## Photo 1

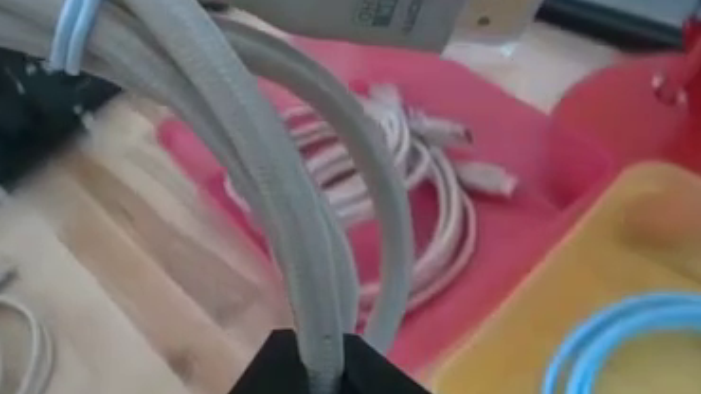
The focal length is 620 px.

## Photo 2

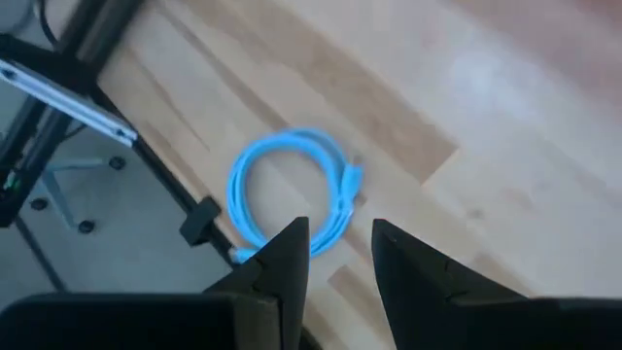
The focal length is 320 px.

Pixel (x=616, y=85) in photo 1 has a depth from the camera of 451mm.
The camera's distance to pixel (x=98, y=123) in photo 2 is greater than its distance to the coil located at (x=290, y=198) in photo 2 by 61mm.
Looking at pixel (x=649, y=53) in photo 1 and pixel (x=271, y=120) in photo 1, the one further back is pixel (x=649, y=53) in photo 1.
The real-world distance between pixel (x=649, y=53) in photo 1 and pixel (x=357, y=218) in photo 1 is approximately 258mm.
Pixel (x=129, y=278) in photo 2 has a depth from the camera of 1583mm.
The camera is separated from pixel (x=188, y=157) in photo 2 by 378mm.
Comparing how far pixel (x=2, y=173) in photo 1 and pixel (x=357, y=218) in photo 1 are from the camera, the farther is pixel (x=2, y=173) in photo 1.
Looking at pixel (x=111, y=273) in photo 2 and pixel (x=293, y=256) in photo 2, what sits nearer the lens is pixel (x=293, y=256) in photo 2.
